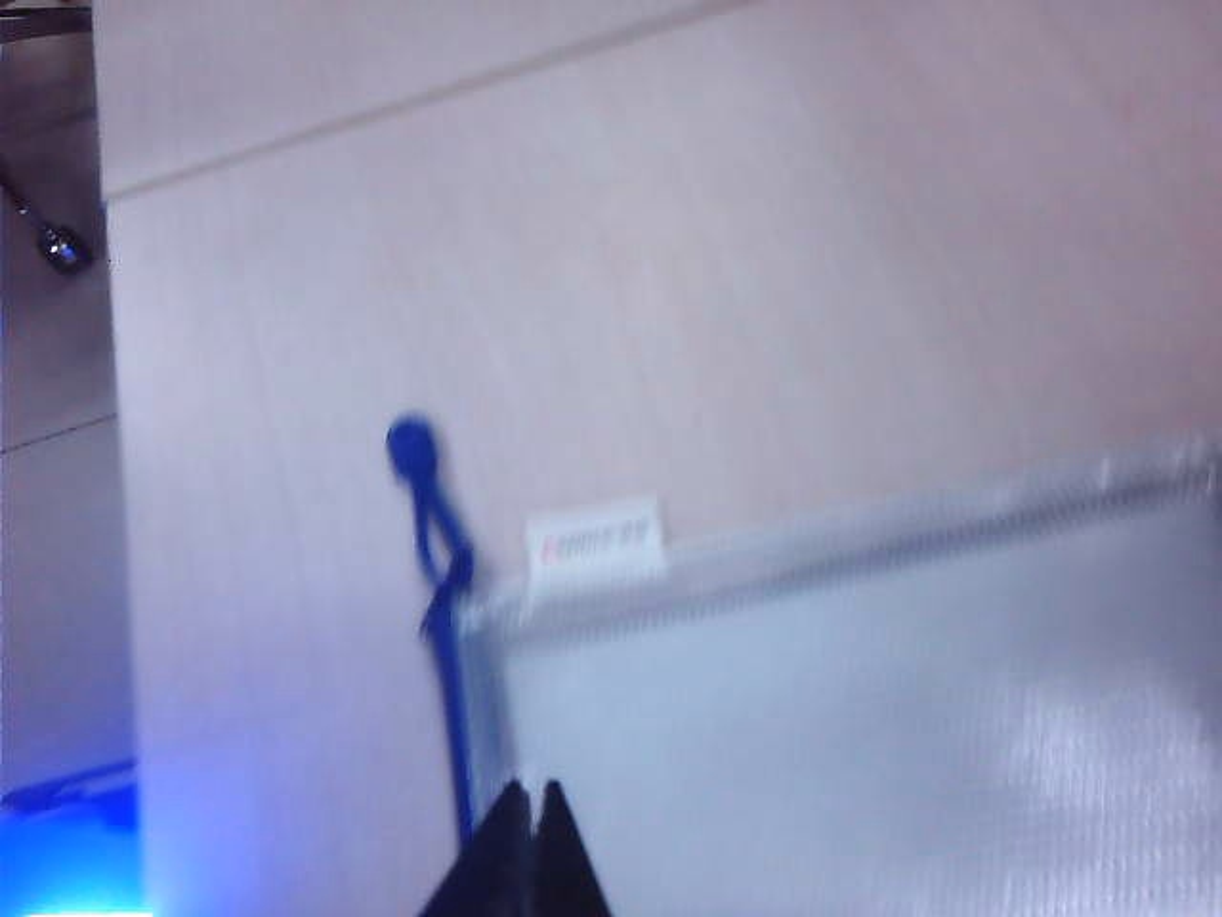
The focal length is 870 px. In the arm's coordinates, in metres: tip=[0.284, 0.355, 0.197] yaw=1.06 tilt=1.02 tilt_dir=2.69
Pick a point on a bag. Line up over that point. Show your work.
Bag: pixel (860, 726)
Going straight down, the gripper lands at: (647, 854)
Gap right in the picture ≈ 0.058 m
Gap up in the picture ≈ 0.033 m
Picture right, in the arm's axes = (cos(yaw), sin(yaw)) = (cos(1.06), sin(1.06)) = (0.489, 0.872)
Picture up, in the arm's axes = (-sin(yaw), cos(yaw)) = (-0.872, 0.489)
Move = gap right * picture right + gap up * picture up = 0.058 * (0.489, 0.872) + 0.033 * (-0.872, 0.489) = (0.000, 0.067) m
Goal = tip + move = (0.284, 0.355) + (0.000, 0.067) = (0.284, 0.422) m
Distance to move = sqrt(0.000^2 + 0.067^2) = 0.067 m
Lined up to begin with (within 0.02 m)? 0.067 >= 0.02, so no
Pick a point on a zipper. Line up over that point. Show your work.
Zipper: pixel (459, 707)
Going straight down, the gripper lands at: (647, 854)
Gap right in the picture ≈ -0.057 m
Gap up in the picture ≈ 0.038 m
Picture right, in the arm's axes = (cos(yaw), sin(yaw)) = (cos(1.06), sin(1.06)) = (0.489, 0.872)
Picture up, in the arm's axes = (-sin(yaw), cos(yaw)) = (-0.872, 0.489)
Move = gap right * picture right + gap up * picture up = -0.057 * (0.489, 0.872) + 0.038 * (-0.872, 0.489) = (-0.061, -0.031) m
Goal = tip + move = (0.284, 0.355) + (-0.061, -0.031) = (0.223, 0.324) m
Distance to move = sqrt((-0.061)^2 + (-0.031)^2) = 0.068 m
Lined up to begin with (within 0.02 m)? 0.068 >= 0.02, so no
